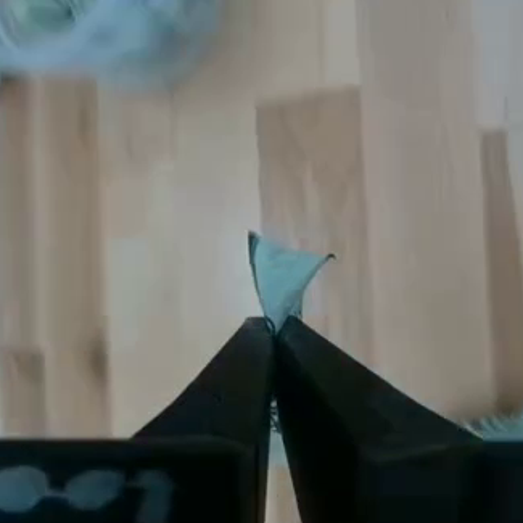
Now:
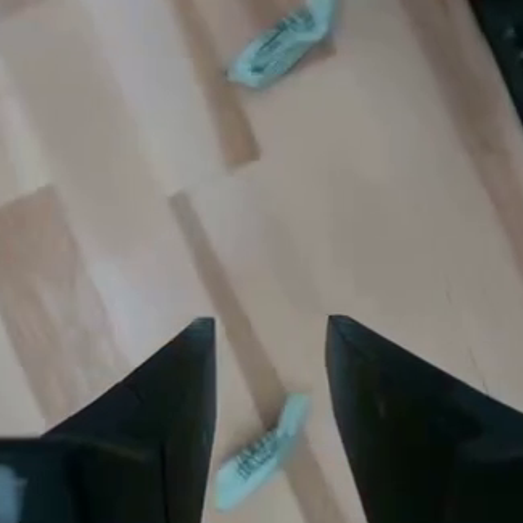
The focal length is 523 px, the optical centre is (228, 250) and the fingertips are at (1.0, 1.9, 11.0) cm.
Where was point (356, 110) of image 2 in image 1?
out of view
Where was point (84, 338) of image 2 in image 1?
[334, 248]
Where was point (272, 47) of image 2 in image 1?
out of view
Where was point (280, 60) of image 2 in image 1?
out of view
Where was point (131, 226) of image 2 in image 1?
[427, 150]
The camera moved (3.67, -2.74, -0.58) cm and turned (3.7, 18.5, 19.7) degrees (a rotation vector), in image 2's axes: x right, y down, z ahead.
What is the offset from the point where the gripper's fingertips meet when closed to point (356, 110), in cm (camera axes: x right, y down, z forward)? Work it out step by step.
Match in image 1: out of view, so can't triangulate
Estimated depth ≈ 21.1 cm
Right of the camera = (x − centre x) × depth / focal length = (356 − 228) × 21.1 / 523 = 5.2 cm
Down from the camera = (y − centre y) × depth / focal length = (110 − 250) × 21.1 / 523 = -5.6 cm
From the fingertips = (right, down, depth) − fingertips = (5.2, -5.6, 21.1) − (1.0, 1.9, 11.0) = (4.2, -7.5, 10.1) cm
Between the fingers? no
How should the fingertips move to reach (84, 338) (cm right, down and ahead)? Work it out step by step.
Match in image 1: (334, 248)
Lens distortion: small
Corrected for the turn = (334, 248) rotated by (-3.7, -18.5, -19.7) degrees = (166, 275)
Shift in x = 166 − 84 = 82 px
Pixels from centre = 166 − 228 = -62 px
Depth = (focal length × move right − pixels from centre × move ahead) / shift = (523 × 3.67 − (-62) × (-0.58)) / 82 = (1919.41 − 35.96) / 82 = 1883.45 / 82 = 23.0 cm
Right of the camera = (x − centre x) × depth / focal length = (84 − 228) × 23.0 / 523 = -6.3 cm
Down from the camera = (y − centre y) × depth / focal length = (338 − 250) × 23.0 / 523 = 3.9 cm
From the fingertips = (right, down, depth) − fingertips = (-6.3, 3.9, 23.0) − (1.0, 1.9, 11.0) = (-7.3, 2.0, 12.0) cm
Between the fingers? no
